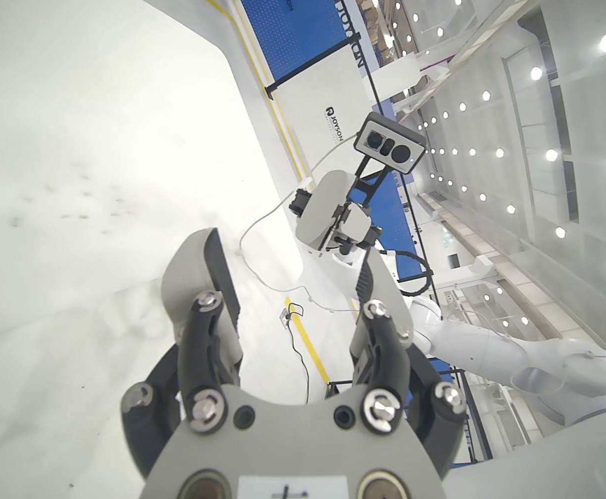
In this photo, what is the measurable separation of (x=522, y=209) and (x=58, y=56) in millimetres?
9967

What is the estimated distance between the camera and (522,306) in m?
6.150

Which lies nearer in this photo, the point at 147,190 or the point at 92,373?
the point at 92,373

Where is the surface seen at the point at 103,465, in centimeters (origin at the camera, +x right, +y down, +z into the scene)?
(-17.0, 18.4, 17.7)

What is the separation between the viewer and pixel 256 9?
2.425 meters

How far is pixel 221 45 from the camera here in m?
2.084

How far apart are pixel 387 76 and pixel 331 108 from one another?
7541mm

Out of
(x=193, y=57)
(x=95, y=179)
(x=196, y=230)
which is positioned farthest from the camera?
(x=193, y=57)

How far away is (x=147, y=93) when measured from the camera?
31.3 cm

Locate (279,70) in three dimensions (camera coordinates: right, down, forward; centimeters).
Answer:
(-26.2, -202.8, 265.0)

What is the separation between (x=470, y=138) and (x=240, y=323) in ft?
35.993

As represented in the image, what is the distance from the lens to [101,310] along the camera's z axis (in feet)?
0.685

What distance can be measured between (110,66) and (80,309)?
0.945ft

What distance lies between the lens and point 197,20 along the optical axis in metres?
1.825

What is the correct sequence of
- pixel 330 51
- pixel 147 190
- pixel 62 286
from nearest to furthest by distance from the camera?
pixel 62 286
pixel 147 190
pixel 330 51

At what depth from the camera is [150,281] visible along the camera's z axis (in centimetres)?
26.0

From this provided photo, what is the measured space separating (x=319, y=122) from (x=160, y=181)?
2.885 m

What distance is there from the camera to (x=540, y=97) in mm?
6031

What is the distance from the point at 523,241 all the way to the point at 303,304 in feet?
28.285

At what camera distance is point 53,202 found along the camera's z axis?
0.627 ft

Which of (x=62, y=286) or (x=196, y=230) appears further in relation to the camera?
(x=196, y=230)

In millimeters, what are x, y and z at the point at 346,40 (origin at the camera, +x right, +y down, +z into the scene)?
(439, -2140, 2364)

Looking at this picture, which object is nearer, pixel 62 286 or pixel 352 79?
pixel 62 286
